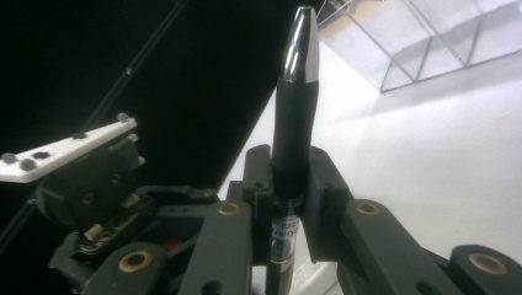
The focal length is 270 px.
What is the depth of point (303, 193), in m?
0.091
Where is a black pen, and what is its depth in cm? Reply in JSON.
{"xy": [298, 82], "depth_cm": 7.6}
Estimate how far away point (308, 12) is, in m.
0.072
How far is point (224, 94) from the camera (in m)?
1.306
